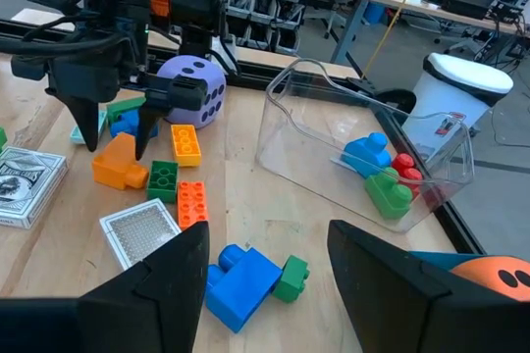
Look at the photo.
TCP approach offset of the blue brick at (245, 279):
13.8 centimetres.
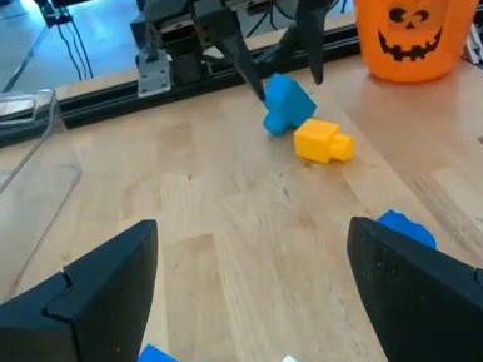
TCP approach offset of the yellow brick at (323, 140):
29.7 centimetres.
